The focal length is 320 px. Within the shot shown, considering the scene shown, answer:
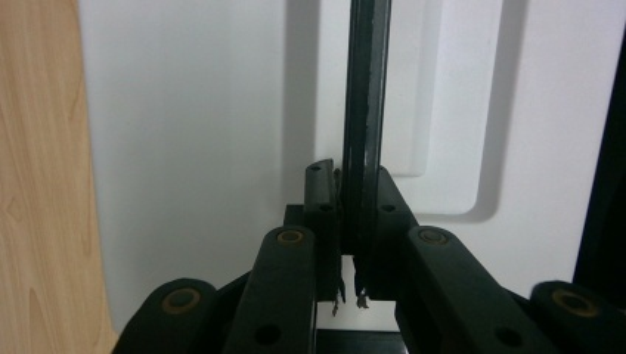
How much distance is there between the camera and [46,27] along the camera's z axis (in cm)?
23.7

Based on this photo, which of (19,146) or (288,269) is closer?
(288,269)

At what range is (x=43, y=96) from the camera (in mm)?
248

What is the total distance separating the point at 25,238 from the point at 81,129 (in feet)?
0.376

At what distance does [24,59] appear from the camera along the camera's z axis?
24.2 cm

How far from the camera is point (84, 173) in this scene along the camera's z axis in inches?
10.38

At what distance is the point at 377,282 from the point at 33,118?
30.1 centimetres

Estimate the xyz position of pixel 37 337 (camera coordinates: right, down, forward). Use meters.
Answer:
(-0.261, 0.151, 0.301)

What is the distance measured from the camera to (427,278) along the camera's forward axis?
65 mm

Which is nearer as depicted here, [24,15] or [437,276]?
[437,276]

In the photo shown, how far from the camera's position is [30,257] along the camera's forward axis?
11.07 inches

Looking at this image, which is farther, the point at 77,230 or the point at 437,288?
the point at 77,230

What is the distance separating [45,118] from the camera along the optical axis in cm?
25.1

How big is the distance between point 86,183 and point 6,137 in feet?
0.222

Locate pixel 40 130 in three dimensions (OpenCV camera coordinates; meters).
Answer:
(-0.217, -0.037, 0.253)

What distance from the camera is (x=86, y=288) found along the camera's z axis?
0.289m

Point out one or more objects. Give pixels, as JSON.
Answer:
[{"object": "black handle", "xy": [365, 96]}]

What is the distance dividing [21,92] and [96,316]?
0.668 ft
